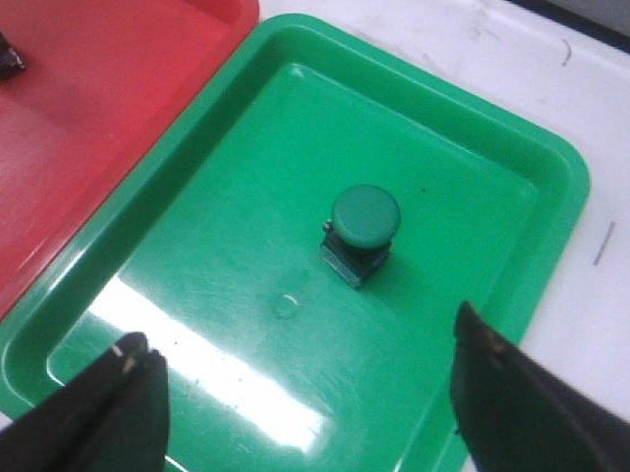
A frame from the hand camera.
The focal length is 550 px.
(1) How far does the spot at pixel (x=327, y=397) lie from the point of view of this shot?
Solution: 0.333 m
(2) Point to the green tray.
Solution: (x=222, y=332)
